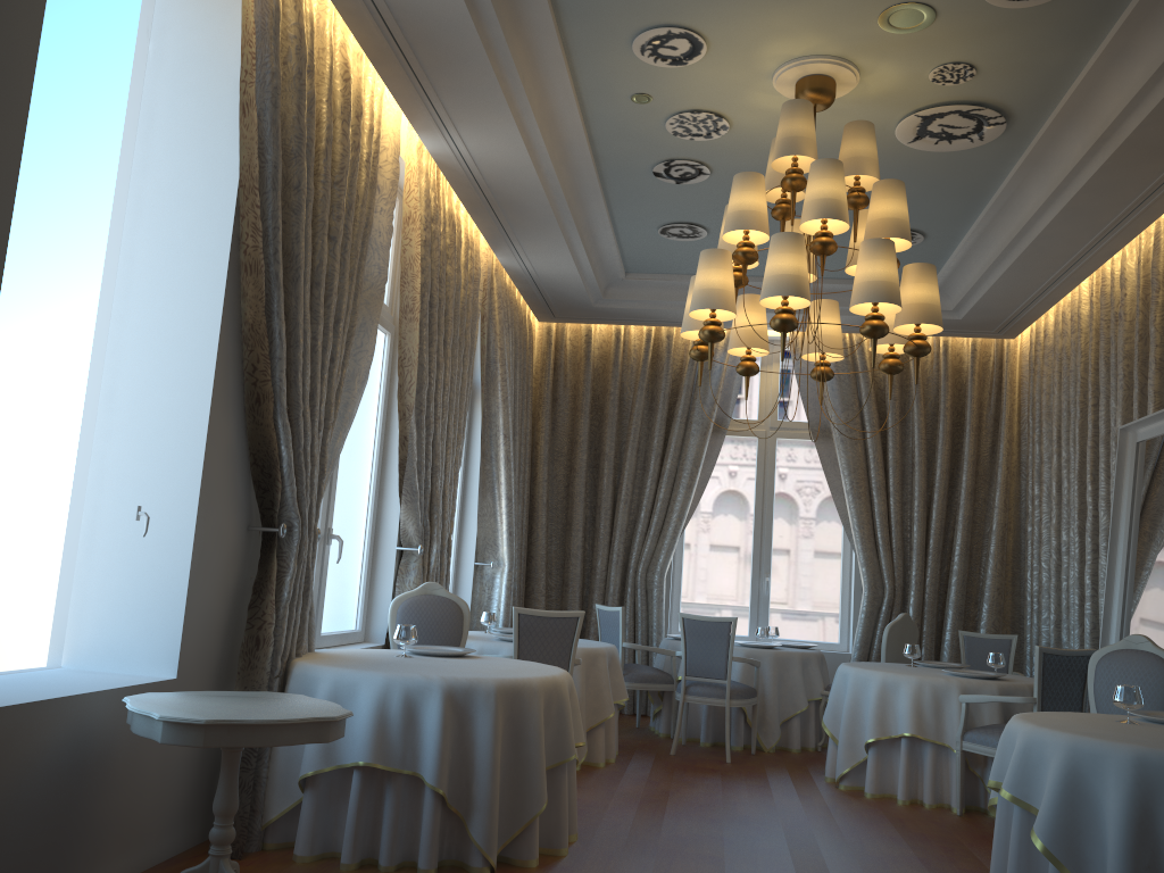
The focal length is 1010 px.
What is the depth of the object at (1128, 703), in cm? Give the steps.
Opposite edges: (1128, 684), (1128, 724)
Actual span ≈ 17.9 cm
Apparent span = 724 - 684 = 40 px
Distance = focal length · actual span / apparent span = 1010 · 17.9 / 40 = 452.0 cm
